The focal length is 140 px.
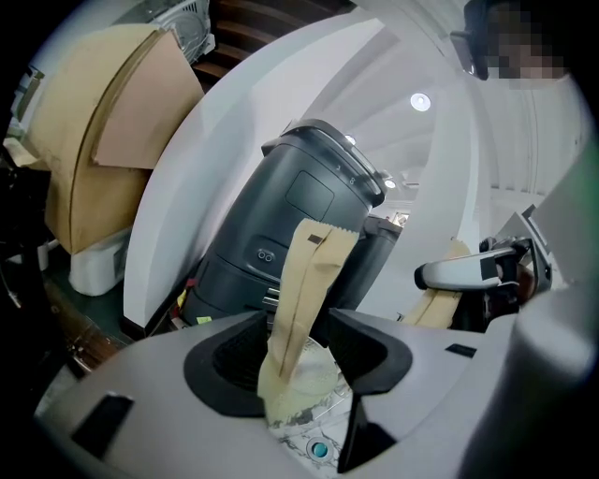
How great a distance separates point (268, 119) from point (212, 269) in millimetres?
777

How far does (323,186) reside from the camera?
0.473m

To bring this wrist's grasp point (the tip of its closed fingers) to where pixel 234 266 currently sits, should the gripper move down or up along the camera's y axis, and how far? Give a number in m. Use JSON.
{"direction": "down", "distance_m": 0.031}

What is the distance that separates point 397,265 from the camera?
516 millimetres

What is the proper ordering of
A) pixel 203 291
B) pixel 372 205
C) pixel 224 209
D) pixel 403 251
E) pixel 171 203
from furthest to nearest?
pixel 224 209, pixel 372 205, pixel 403 251, pixel 203 291, pixel 171 203

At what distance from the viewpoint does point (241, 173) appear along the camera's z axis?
2.814 ft

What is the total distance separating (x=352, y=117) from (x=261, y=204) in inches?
230.76

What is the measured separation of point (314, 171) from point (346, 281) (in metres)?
0.693

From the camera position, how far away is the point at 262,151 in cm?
49.4

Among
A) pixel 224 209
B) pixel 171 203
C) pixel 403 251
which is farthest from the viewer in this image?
pixel 224 209

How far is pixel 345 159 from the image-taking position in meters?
0.459

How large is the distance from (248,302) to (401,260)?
24.57 inches

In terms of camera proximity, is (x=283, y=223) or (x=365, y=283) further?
(x=365, y=283)

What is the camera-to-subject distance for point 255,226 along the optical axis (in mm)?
436

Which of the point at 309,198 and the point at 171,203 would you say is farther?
the point at 309,198

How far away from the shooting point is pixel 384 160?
4793 mm

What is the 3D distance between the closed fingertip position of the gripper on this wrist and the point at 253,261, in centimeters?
37.2

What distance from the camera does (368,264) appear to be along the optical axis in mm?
832

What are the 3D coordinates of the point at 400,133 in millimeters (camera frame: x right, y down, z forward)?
(3480, -3651, 3481)

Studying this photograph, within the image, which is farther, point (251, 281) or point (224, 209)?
point (224, 209)

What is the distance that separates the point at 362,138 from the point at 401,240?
605.3 cm

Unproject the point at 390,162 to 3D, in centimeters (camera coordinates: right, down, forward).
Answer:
(375.8, -316.4, 467.8)

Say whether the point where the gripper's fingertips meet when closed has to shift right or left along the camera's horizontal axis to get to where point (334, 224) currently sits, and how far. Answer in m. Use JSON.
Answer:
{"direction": "right", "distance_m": 0.132}

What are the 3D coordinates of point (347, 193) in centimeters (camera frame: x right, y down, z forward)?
(19.4, -18.4, 51.7)

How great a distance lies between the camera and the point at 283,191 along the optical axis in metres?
0.436

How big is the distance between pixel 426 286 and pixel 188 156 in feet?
1.600

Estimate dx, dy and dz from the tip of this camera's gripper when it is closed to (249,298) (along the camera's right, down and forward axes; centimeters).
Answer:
(-17.9, 15.5, 35.7)
